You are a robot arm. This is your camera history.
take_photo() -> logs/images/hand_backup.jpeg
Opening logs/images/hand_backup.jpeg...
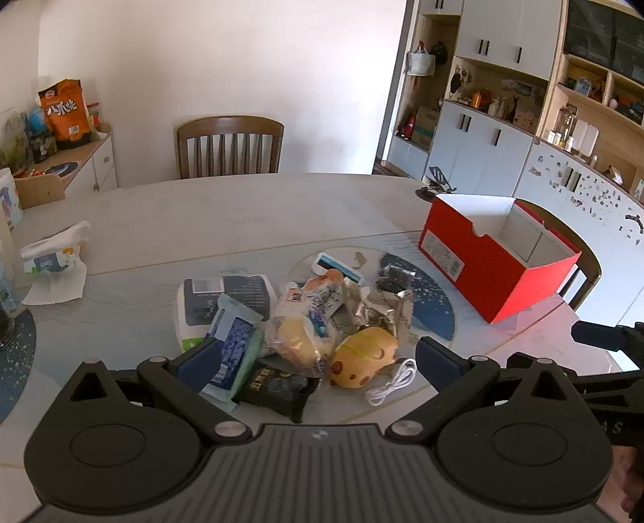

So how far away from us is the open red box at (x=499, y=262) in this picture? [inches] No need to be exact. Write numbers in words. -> Fifteen inches.
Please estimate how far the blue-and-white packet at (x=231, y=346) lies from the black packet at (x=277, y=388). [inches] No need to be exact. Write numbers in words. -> Three inches.
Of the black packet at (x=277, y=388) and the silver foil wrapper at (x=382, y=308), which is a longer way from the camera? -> The silver foil wrapper.
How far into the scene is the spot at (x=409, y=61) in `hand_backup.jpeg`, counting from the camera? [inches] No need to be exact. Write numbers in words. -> One hundred inches.
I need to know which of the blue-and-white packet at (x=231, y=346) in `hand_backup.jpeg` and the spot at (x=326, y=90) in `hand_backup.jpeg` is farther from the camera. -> The spot at (x=326, y=90) in `hand_backup.jpeg`.
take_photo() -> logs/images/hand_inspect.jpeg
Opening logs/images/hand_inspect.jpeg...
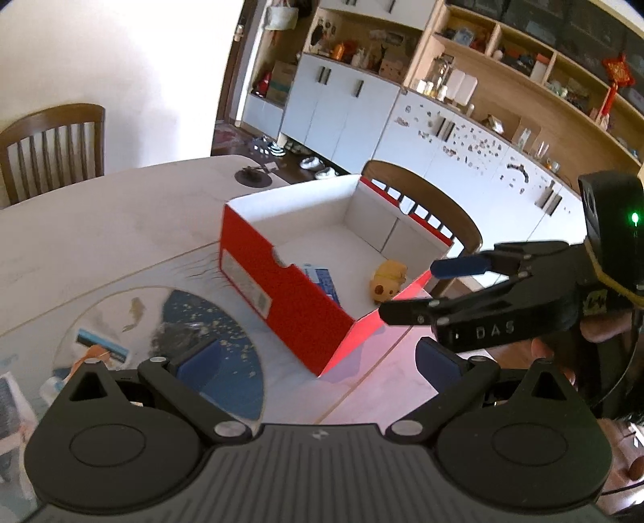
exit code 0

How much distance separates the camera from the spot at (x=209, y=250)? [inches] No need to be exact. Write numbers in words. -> Seventeen inches.
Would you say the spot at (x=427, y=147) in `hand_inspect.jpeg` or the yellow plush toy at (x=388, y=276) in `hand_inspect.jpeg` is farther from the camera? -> The spot at (x=427, y=147) in `hand_inspect.jpeg`.
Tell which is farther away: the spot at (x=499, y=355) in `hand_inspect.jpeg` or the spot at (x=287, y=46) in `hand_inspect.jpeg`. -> The spot at (x=287, y=46) in `hand_inspect.jpeg`.
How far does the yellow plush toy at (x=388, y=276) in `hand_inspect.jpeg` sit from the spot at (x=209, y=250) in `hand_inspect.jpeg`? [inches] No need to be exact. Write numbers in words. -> Eleven inches.
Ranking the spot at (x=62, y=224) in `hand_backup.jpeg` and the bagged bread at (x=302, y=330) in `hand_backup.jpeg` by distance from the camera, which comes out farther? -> The spot at (x=62, y=224) in `hand_backup.jpeg`.
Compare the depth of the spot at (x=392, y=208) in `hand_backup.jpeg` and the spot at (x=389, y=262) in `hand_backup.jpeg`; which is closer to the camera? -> The spot at (x=389, y=262) in `hand_backup.jpeg`.
